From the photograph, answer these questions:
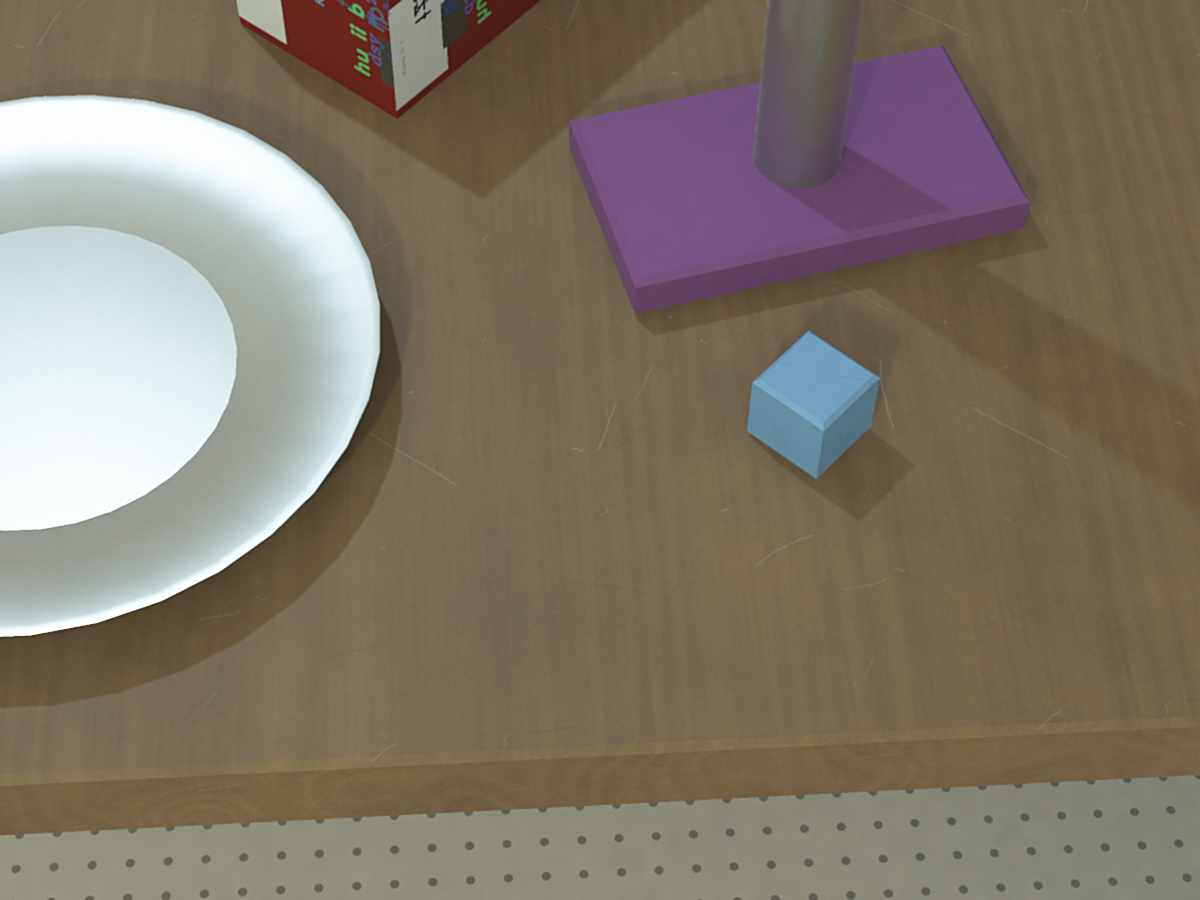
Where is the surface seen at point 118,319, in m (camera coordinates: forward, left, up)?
(0.618, 0.135, 0.037)

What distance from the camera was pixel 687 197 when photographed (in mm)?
633

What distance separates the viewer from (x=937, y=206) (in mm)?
632

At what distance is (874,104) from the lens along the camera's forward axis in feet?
2.153

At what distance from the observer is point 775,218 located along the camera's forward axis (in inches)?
24.75

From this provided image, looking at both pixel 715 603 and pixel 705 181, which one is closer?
pixel 715 603

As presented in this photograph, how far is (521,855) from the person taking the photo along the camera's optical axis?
120.6 centimetres

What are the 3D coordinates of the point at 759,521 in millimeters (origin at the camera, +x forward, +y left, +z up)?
(584, -42, -19)

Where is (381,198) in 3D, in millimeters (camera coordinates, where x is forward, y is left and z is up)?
(652, 65, 74)

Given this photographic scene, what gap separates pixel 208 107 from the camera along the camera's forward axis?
674 millimetres

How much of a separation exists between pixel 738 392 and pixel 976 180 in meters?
0.098

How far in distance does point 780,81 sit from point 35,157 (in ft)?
0.716

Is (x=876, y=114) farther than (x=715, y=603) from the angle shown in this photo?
Yes

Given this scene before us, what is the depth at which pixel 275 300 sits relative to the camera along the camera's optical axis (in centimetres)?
61.5

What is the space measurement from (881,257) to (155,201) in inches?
8.29

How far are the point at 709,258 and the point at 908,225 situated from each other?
59mm

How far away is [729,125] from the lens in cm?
65.0

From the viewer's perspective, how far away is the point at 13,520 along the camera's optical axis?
0.577 metres

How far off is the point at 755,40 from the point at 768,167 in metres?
0.076

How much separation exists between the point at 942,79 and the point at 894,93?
16 millimetres

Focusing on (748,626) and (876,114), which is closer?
(748,626)
